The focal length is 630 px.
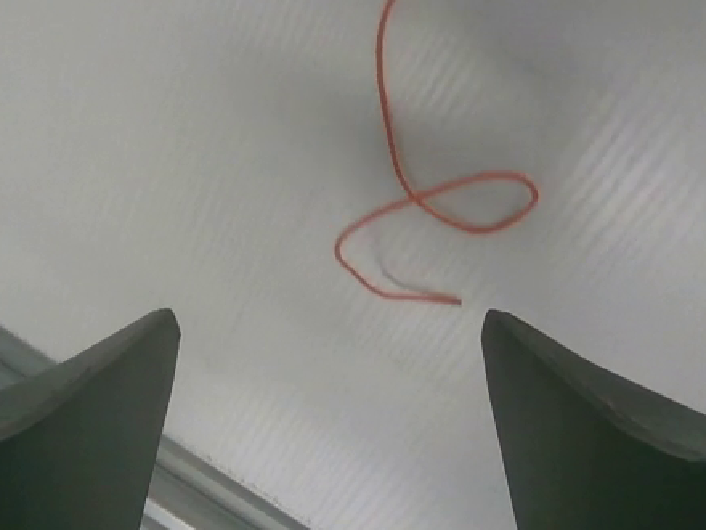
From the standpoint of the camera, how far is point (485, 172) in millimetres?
229

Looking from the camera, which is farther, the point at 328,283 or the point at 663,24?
the point at 328,283

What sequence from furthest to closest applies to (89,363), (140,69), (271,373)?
(271,373), (140,69), (89,363)

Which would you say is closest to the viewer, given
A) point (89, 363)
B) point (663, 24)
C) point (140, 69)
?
point (89, 363)

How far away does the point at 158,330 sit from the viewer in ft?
0.44

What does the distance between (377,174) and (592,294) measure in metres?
0.09

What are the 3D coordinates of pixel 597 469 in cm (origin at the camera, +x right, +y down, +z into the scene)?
(3.5, 2.9, 9.0)

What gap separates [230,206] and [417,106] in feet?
0.28

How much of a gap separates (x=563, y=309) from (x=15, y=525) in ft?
0.67

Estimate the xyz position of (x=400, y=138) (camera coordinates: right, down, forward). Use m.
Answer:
(0.017, -0.047, 0.232)

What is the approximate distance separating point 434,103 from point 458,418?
126mm

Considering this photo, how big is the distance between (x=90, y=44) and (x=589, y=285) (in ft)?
0.71

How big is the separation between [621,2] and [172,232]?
0.19m

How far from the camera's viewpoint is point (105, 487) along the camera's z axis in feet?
0.34

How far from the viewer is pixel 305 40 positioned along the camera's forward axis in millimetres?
229

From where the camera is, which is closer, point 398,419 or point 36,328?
point 398,419

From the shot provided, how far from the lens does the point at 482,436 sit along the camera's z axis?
25.9cm

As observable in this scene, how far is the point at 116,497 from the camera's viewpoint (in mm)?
109

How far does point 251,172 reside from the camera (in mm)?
248

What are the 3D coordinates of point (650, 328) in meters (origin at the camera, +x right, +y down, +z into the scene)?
(0.109, 0.023, 0.233)

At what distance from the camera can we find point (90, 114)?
25.5cm

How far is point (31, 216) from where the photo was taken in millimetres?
274
